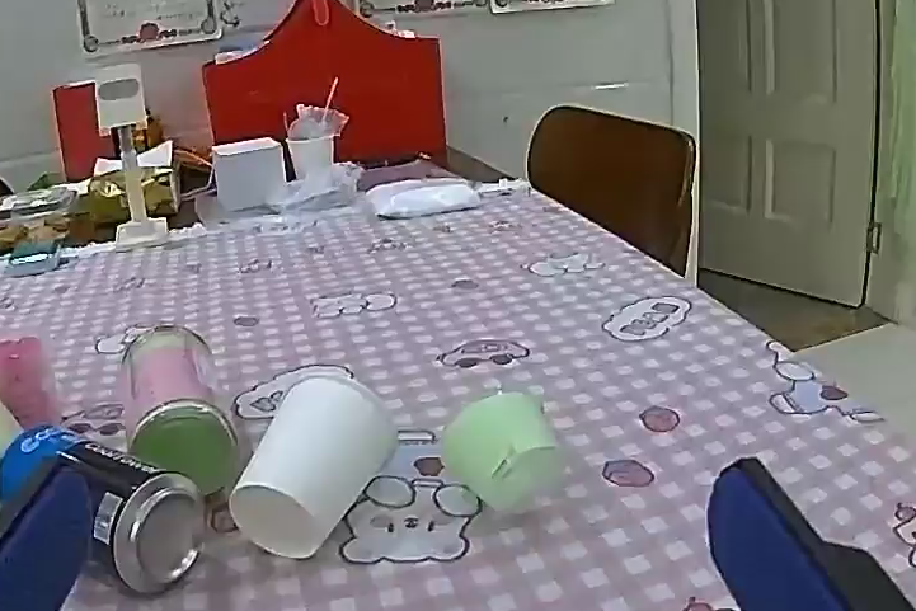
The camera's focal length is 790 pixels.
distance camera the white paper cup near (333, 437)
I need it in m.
0.409 m
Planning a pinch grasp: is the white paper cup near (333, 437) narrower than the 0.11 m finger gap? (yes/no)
yes
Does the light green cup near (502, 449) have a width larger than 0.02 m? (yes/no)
yes
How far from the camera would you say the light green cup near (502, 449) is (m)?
0.394 m
